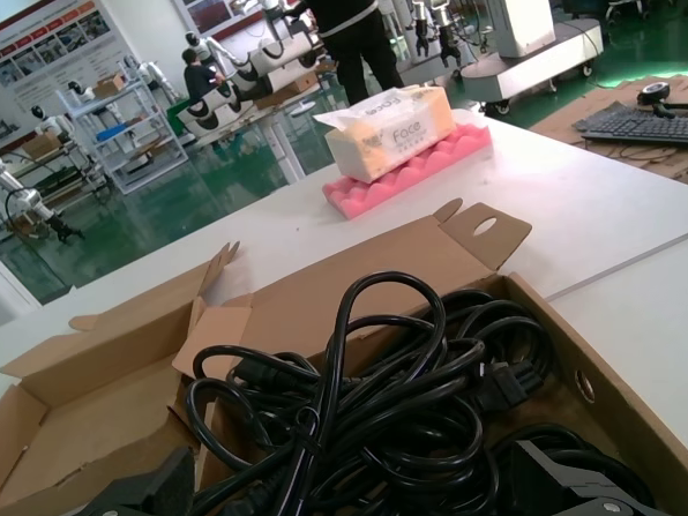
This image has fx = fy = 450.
What's the 3D distance the spot at pixel (532, 420) to the spot at pixel (606, 343) in centimetres?
=> ~7.8 centimeters
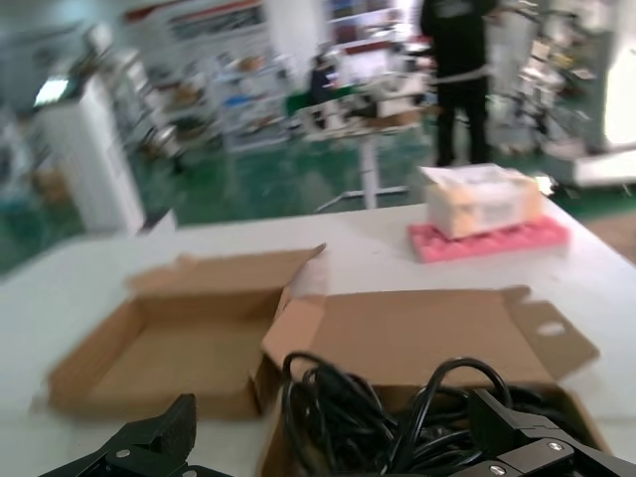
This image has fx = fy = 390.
What's the 3D distance the spot at pixel (305, 289) to the spot at pixel (619, 166) in centimetres?
=> ~230.2 centimeters
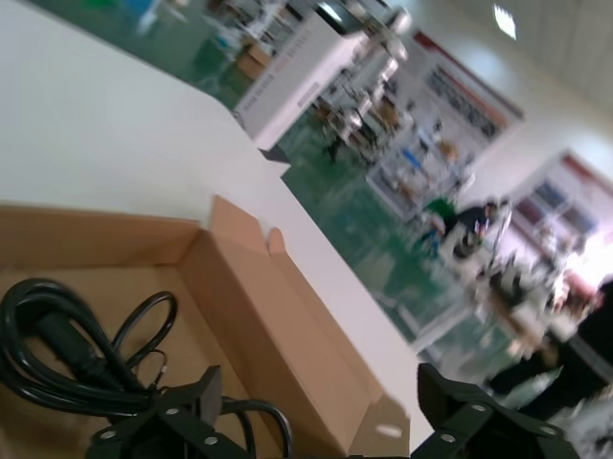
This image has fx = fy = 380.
What's the 3D distance the spot at pixel (263, 208) to the spot at pixel (27, 25) in centimetres?
=> ~42.2 centimeters
